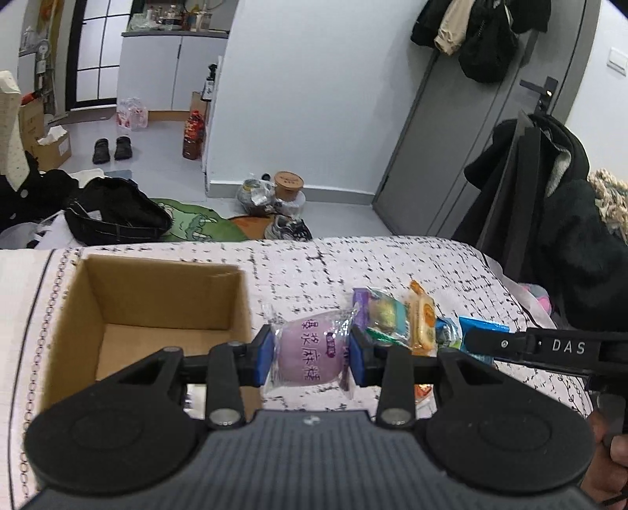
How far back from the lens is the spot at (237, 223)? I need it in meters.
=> About 1.207 meters
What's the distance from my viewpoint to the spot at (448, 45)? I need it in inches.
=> About 32.4 inches
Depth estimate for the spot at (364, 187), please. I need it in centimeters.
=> About 160.0 centimeters
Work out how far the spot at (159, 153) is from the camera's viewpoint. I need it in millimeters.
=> About 1523 millimeters
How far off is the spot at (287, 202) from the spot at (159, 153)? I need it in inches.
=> About 36.9 inches
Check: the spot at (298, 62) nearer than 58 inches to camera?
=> Yep
